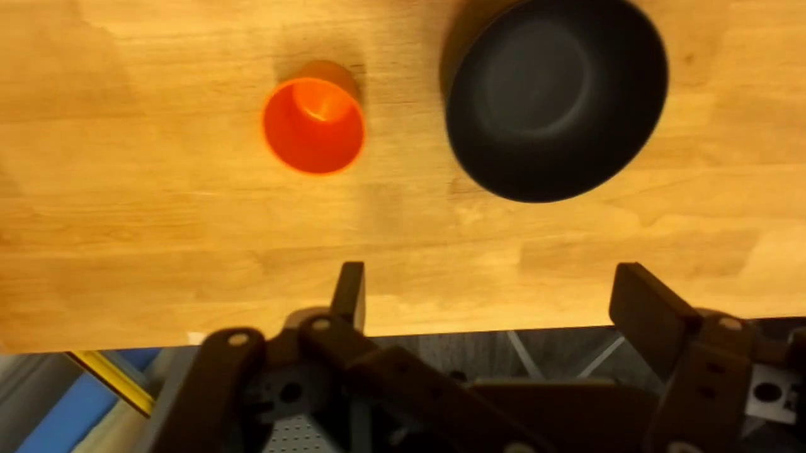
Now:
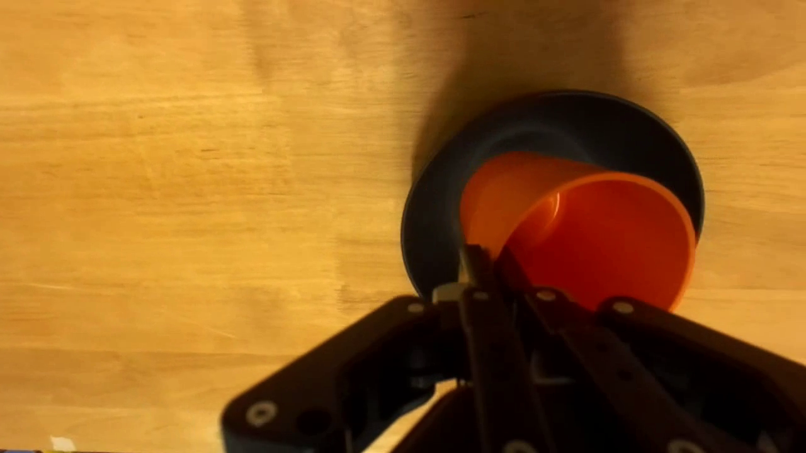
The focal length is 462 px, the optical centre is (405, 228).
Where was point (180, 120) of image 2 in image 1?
[339, 41]
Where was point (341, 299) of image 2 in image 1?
[451, 191]
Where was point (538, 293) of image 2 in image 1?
on the gripper
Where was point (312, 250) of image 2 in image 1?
[432, 149]
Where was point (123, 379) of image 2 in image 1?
[256, 274]
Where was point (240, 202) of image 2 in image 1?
[379, 110]
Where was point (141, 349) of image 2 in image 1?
[277, 246]
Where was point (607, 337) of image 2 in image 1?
on the gripper
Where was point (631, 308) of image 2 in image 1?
on the gripper
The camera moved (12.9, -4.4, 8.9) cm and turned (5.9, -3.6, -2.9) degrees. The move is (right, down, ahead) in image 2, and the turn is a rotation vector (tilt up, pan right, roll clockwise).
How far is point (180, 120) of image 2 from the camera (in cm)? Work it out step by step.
In image 1: (339, 41)
Lens distortion: small
Without the rotation = (339, 41) rotated by (-5.9, 3.6, 2.9) degrees = (378, 93)
Disparity in x = 378 - 180 = 198 px
Pixels from centre = 378 - 405 = -27 px
Depth = (focal length * move right - pixels from centre * move ahead) / disparity = (462 * 12.9 - (-27) * 8.9) / 198 = (5959.8 - (-240.3)) / 198 = 6200.1 / 198 = 31.3 cm
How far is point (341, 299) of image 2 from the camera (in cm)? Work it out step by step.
In image 1: (451, 191)
Lens distortion: small
Without the rotation = (451, 191) rotated by (-5.9, 3.6, 2.9) degrees = (481, 242)
Disparity in x = 481 - 341 = 140 px
Pixels from centre = 481 - 405 = 76 px
Depth = (focal length * move right - pixels from centre * move ahead) / disparity = (462 * 12.9 - 76 * 8.9) / 140 = (5959.8 - 676.4) / 140 = 5283.4 / 140 = 37.7 cm
